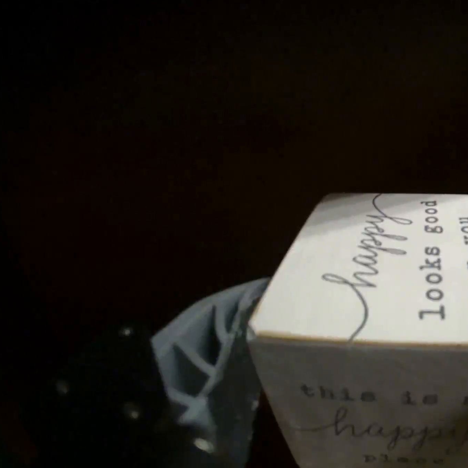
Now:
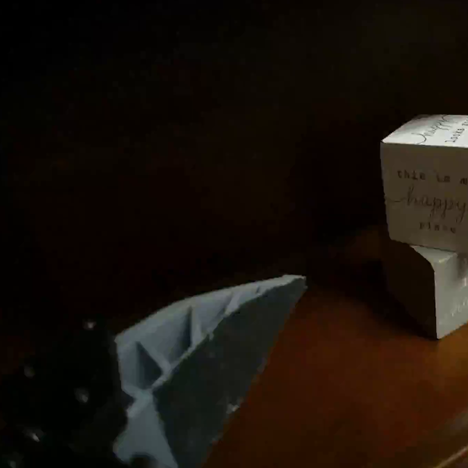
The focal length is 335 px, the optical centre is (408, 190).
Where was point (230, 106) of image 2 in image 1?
[266, 140]
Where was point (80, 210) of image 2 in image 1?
[82, 254]
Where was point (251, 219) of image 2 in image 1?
hidden
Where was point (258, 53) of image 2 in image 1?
[303, 77]
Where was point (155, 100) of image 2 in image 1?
[175, 129]
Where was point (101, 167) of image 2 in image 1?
[108, 206]
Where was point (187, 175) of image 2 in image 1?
[211, 219]
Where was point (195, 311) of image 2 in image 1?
on the gripper
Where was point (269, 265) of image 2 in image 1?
hidden
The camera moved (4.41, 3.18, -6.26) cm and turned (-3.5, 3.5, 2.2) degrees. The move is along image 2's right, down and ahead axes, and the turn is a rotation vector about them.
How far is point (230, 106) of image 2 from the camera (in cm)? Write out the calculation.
Same point in image 1: (266, 140)
Lens distortion: too large to triangulate
Depth ≈ 34.2 cm
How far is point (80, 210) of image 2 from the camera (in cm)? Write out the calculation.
Same point in image 1: (82, 254)
Lens distortion: too large to triangulate
Depth ≈ 29.4 cm
